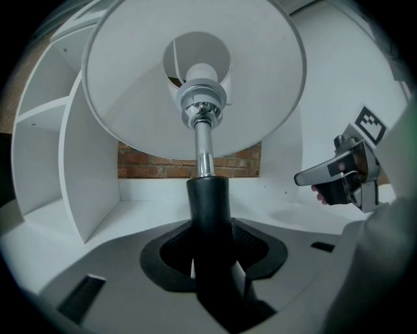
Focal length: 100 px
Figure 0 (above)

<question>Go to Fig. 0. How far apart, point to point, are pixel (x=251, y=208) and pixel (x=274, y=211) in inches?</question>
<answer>3.5 inches</answer>
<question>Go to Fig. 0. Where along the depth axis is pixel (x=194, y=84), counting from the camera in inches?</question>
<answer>3.3 inches</answer>
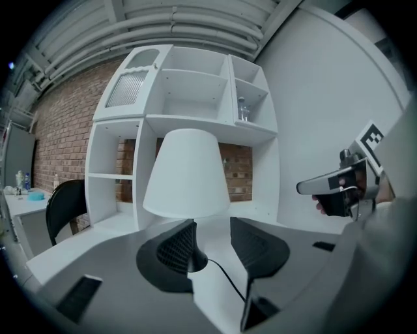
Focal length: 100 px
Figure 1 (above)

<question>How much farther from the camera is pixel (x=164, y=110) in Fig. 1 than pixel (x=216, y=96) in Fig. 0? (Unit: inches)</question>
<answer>19.4 inches</answer>
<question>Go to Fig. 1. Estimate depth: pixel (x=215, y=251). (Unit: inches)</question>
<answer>11.6 inches</answer>
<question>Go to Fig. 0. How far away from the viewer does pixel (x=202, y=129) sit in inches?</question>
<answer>3.6 inches</answer>
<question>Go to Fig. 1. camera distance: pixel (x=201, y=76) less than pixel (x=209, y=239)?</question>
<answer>nope</answer>
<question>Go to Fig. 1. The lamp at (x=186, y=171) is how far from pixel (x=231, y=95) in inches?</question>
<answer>19.1 inches</answer>
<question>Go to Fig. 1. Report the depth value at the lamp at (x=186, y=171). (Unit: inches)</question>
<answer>6.6 inches</answer>
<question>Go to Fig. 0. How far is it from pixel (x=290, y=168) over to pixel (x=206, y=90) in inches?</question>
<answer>19.7 inches</answer>
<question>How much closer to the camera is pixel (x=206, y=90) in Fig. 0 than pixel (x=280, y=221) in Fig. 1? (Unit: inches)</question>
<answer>24.8 inches</answer>
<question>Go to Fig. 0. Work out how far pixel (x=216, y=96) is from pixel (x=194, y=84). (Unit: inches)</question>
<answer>1.1 inches</answer>
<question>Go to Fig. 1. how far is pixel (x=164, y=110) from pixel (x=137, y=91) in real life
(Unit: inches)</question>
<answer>10.3 inches</answer>
